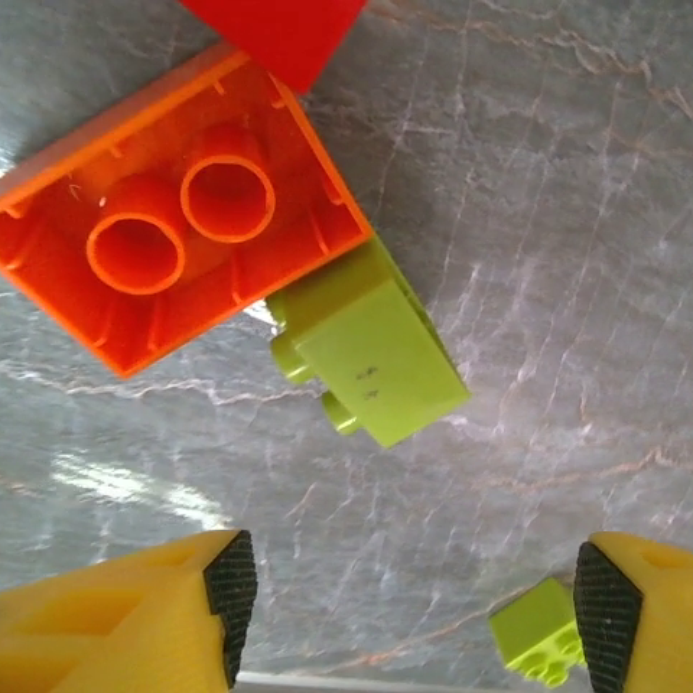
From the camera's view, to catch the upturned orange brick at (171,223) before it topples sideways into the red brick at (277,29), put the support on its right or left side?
right
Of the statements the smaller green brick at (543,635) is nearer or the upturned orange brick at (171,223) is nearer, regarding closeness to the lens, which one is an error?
the smaller green brick is nearer
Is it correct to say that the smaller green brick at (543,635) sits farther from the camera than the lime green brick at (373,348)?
yes
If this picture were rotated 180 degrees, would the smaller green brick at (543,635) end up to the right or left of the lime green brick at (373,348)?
left
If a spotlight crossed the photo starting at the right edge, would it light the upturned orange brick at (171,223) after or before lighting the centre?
after
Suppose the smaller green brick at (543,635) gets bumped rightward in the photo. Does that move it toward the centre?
no
